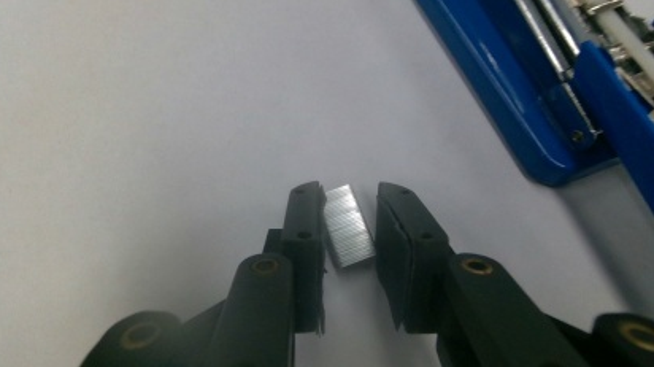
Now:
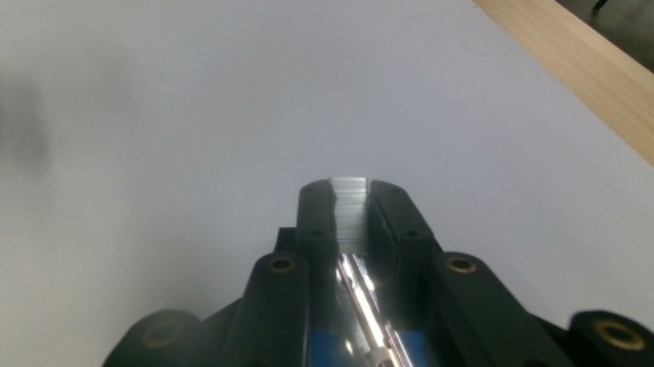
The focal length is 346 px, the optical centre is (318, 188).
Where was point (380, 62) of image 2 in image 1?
out of view
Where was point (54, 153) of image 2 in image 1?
out of view
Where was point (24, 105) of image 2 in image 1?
out of view
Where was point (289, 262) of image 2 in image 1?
on the gripper
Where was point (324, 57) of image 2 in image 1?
out of view
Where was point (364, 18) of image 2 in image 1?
out of view
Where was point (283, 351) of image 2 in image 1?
on the gripper
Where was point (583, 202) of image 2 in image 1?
out of view
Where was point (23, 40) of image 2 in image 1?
out of view
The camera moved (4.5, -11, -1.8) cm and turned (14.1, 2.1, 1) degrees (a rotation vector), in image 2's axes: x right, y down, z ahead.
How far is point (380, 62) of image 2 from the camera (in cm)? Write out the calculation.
Same point in image 1: out of view, so can't triangulate
Depth by eye ≈ 26.6 cm
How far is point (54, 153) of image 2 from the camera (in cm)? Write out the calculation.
Same point in image 1: out of view, so can't triangulate
Depth by eye ≈ 23.0 cm
